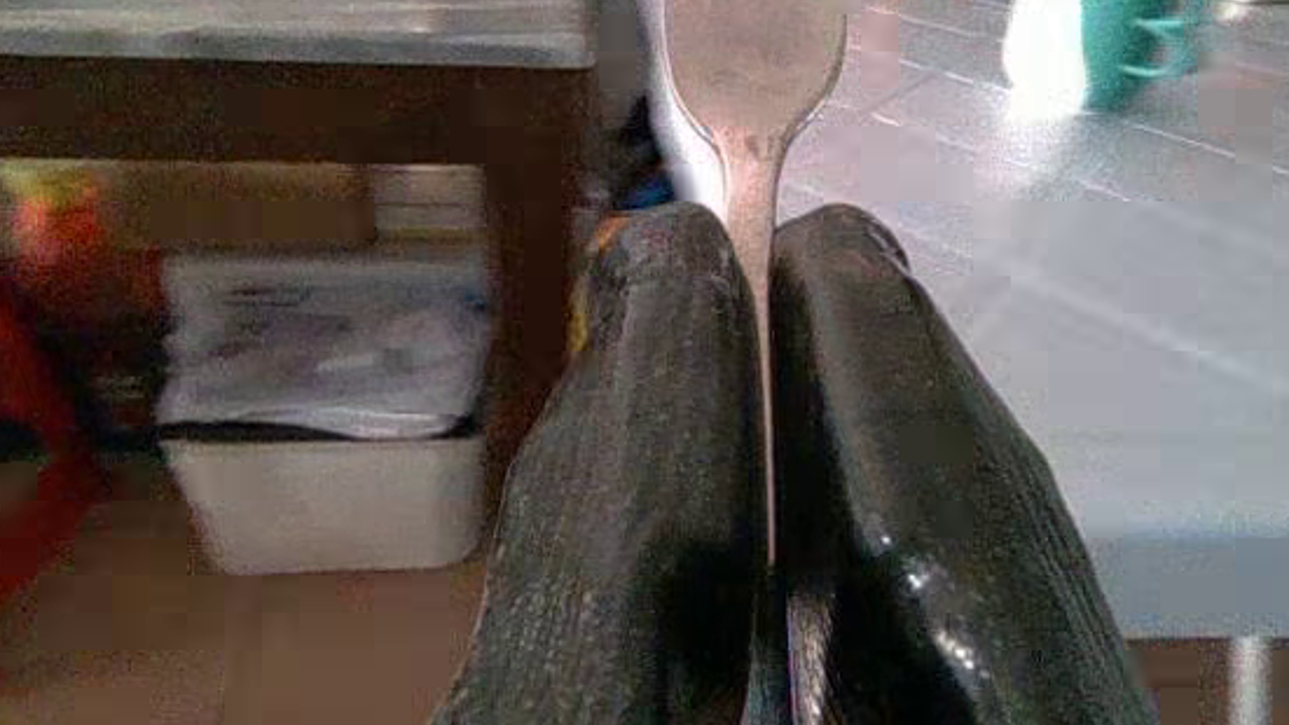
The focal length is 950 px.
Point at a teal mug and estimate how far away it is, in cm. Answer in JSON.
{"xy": [1107, 10], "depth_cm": 46.2}
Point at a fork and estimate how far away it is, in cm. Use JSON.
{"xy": [754, 29], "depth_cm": 11.8}
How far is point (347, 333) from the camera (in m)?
1.05
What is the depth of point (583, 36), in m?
0.58
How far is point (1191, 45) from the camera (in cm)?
45.5
